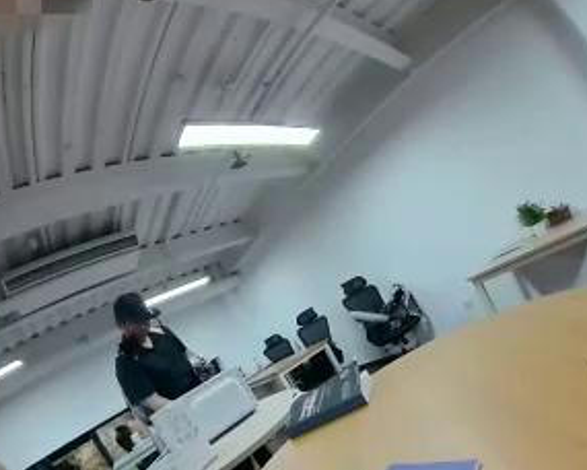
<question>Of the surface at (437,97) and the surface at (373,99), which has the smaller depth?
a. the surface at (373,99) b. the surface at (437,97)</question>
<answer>b.</answer>
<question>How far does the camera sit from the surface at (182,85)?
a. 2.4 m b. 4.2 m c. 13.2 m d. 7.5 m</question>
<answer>a.</answer>
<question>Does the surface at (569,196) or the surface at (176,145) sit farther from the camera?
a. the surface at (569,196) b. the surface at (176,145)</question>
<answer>b.</answer>
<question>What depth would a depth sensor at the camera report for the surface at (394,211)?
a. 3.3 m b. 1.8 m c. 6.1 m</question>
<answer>a.</answer>
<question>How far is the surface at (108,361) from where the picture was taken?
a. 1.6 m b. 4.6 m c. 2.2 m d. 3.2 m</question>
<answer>b.</answer>
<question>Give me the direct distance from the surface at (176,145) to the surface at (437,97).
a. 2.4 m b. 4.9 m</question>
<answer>a.</answer>
